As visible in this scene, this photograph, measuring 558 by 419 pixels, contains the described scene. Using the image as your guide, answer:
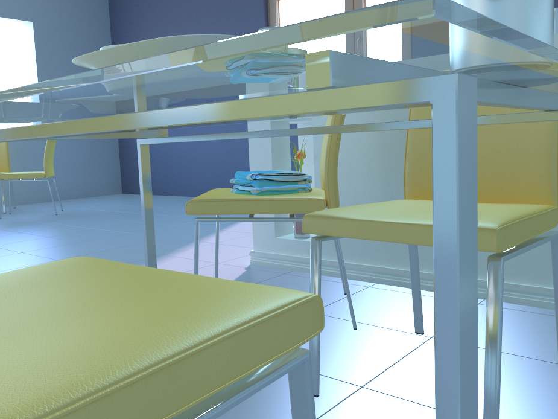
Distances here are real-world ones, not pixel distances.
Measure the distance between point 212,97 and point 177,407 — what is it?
38 centimetres

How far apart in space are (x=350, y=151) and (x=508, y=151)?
854 mm

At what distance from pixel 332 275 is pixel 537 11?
1.57m

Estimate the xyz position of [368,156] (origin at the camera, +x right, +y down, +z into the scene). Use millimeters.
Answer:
(327, -192, 1950)

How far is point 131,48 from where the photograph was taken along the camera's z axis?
47 centimetres

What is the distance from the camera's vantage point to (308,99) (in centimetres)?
36

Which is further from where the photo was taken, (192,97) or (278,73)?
(192,97)

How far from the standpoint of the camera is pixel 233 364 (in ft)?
1.36

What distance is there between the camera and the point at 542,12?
0.61 metres

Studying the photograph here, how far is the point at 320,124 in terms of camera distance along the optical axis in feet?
6.78

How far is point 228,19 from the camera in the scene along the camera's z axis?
17.2 ft

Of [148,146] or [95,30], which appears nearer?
[148,146]

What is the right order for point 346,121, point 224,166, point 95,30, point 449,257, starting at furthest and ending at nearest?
1. point 95,30
2. point 224,166
3. point 346,121
4. point 449,257

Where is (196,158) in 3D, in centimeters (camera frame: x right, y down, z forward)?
(-90, -55, 578)

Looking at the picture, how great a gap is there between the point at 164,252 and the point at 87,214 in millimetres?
2185

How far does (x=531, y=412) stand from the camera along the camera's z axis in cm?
102

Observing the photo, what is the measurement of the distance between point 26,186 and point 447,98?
6.19 m

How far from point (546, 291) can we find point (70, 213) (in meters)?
4.11

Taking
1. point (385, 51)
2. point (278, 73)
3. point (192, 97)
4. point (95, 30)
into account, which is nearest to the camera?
point (385, 51)

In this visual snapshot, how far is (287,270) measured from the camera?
2231 millimetres

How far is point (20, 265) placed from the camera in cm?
256

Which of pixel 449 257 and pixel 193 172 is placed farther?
pixel 193 172

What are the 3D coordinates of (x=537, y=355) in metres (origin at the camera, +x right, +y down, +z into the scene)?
(0.61, 0.34, 1.28)
